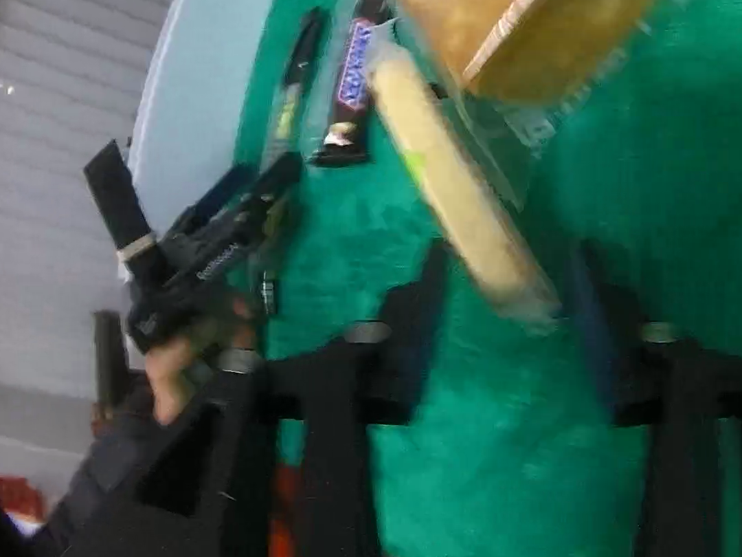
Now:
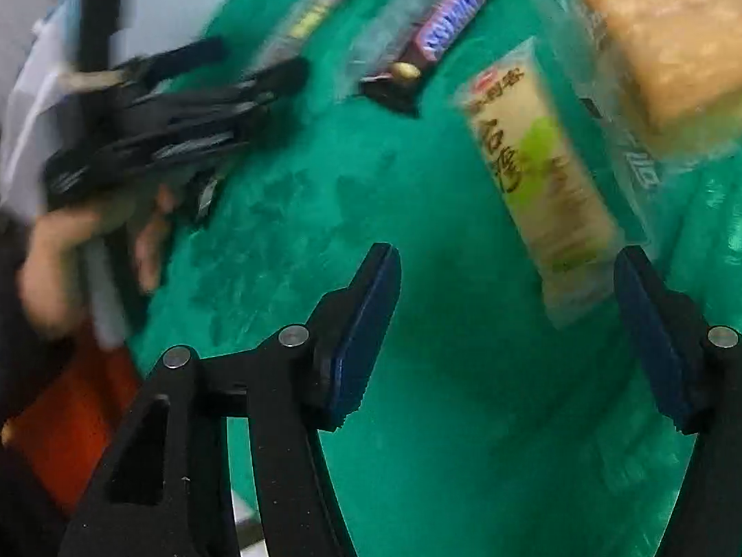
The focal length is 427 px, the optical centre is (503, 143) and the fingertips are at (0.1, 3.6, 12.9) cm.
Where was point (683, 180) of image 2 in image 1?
[590, 110]
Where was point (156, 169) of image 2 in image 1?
[213, 290]
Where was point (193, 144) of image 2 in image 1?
[217, 261]
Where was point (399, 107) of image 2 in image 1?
[353, 161]
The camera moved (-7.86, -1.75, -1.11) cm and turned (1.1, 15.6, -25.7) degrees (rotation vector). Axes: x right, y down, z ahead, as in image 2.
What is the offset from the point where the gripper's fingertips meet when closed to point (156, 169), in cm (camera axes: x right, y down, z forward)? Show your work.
Match in image 1: (213, 290)
Lens distortion: too large to triangulate
Depth by eye ≈ 14.2 cm
Right of the camera ≈ -15.3 cm
Down from the camera ≈ 1.2 cm
From the fingertips = (right, down, depth) - fingertips = (-15.3, 1.2, 14.2) - (0.1, 3.6, 12.9) = (-15.4, -2.4, 1.3) cm
Between the fingers? no
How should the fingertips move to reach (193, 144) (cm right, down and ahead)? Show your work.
Match in image 1: (217, 261)
Lens distortion: too large to triangulate
Depth by eye ≈ 15.3 cm
Right of the camera ≈ -13.8 cm
Down from the camera ≈ 0.1 cm
From the fingertips = (right, down, depth) - fingertips = (-13.8, 0.1, 15.3) - (0.1, 3.6, 12.9) = (-13.9, -3.5, 2.4) cm
Between the fingers? no
